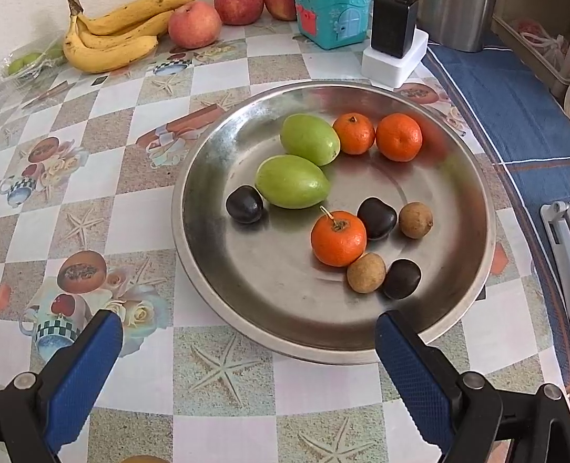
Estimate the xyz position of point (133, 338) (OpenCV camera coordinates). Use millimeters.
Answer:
(-104, 76, 200)

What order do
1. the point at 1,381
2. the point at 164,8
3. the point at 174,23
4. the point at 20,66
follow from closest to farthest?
1. the point at 1,381
2. the point at 174,23
3. the point at 164,8
4. the point at 20,66

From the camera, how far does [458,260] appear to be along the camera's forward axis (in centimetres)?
20.6

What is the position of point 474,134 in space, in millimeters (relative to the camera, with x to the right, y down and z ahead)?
(194, -95, 276)

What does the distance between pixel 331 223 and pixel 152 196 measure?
0.156 meters

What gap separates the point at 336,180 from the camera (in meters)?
0.256

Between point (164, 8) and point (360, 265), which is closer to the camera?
point (360, 265)

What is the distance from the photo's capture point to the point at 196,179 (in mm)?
234

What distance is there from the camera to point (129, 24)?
373 millimetres

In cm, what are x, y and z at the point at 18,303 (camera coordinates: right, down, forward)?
(-23.5, 6.8, 21.1)

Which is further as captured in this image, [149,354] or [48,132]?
[48,132]

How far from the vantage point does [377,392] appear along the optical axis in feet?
0.587

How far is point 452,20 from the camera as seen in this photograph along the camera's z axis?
0.331 m

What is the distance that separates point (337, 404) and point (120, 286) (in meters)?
0.176

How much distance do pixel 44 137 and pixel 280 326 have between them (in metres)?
0.372

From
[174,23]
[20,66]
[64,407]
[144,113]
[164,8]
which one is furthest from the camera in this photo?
[20,66]

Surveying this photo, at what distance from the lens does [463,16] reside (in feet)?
1.054

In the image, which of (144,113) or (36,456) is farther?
(144,113)

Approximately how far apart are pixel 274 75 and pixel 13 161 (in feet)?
1.159

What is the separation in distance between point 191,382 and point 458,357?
0.582ft

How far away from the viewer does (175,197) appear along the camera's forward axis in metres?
0.217

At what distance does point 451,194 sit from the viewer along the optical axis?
0.233 metres

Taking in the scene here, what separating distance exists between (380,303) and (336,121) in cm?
14.8
